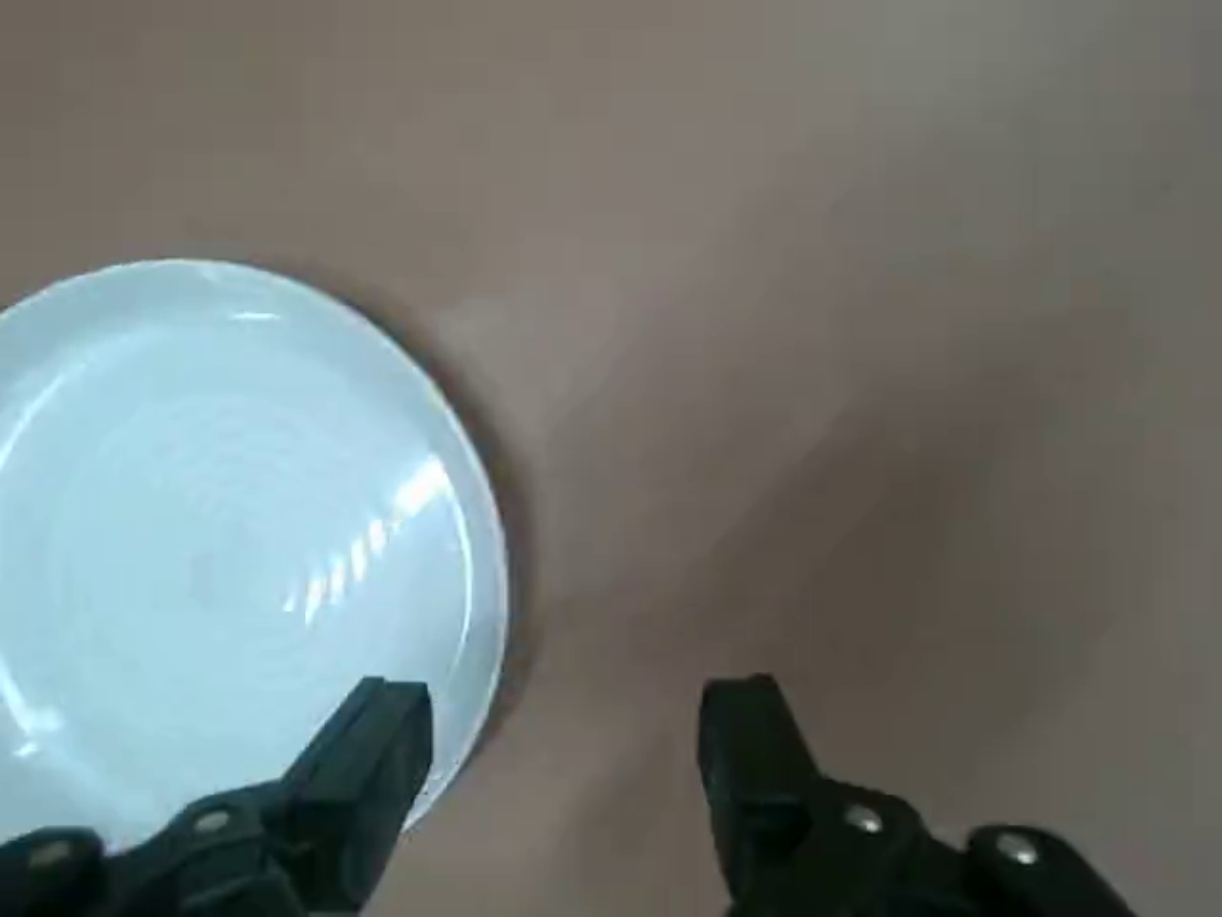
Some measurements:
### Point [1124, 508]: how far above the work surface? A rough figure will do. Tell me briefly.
It's 0 centimetres up.

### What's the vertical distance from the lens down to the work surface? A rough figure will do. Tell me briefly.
The camera is at 22 centimetres.

